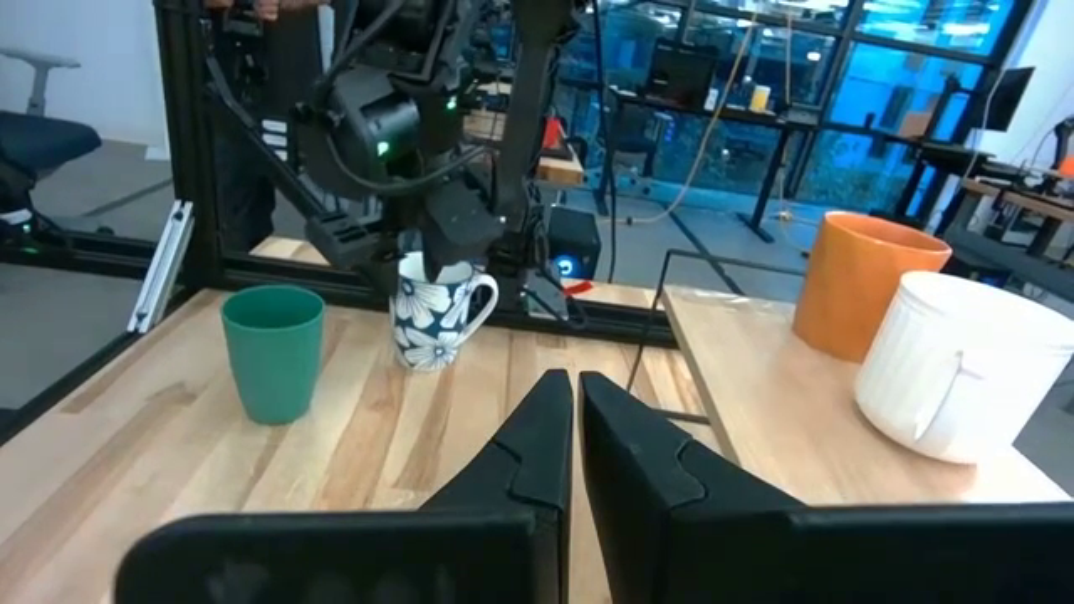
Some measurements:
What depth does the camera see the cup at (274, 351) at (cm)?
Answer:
~42.2 centimetres
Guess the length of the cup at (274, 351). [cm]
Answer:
~11.9 centimetres
